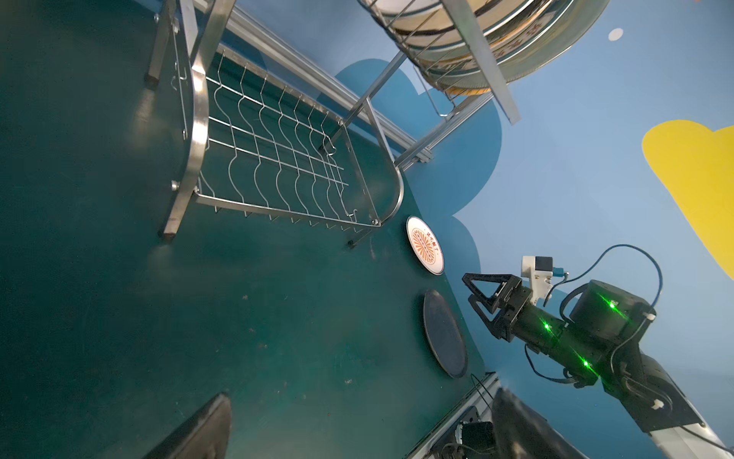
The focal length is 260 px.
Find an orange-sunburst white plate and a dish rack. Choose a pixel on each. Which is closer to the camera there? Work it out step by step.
Orange-sunburst white plate: pixel (424, 243), depth ≈ 73.3 cm
Dish rack: pixel (279, 169), depth ≈ 44.1 cm
Comparison: 44.1 < 73.3
Closer to the camera: dish rack
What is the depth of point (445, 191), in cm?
85.8
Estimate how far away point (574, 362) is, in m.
0.357
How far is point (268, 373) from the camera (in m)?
0.301
